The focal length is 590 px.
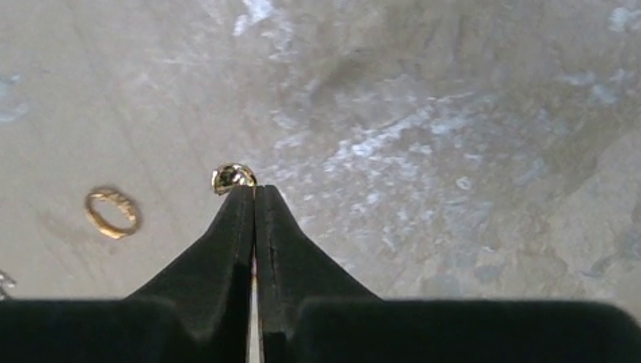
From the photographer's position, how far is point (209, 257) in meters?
0.095

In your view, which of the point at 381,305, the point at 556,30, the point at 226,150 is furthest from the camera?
the point at 226,150

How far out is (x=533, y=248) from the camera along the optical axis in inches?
6.91

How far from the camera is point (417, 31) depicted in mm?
143

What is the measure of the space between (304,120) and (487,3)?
0.191ft

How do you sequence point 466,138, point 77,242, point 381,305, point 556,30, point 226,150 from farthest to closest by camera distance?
1. point 77,242
2. point 226,150
3. point 466,138
4. point 556,30
5. point 381,305

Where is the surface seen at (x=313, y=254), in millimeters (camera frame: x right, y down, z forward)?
(-1, 12, 98)

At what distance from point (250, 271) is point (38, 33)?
4.83 inches

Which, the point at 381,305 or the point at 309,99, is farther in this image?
the point at 309,99

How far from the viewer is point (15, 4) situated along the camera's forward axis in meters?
0.165

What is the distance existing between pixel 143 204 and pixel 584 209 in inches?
5.44

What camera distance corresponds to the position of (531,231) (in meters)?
0.172

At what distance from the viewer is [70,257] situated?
0.233 m

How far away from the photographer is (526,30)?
137mm

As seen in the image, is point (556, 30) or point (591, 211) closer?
point (556, 30)

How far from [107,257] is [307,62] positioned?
0.124m

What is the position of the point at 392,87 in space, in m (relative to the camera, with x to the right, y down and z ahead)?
(0.018, -0.025, 0.154)

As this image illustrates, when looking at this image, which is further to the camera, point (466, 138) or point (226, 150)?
point (226, 150)

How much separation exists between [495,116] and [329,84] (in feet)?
0.142

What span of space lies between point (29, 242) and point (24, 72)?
0.279 ft

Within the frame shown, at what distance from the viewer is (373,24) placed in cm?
14.5

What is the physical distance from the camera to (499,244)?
0.178 metres

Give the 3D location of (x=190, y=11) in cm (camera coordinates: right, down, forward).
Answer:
(-3.5, -4.6, 15.4)
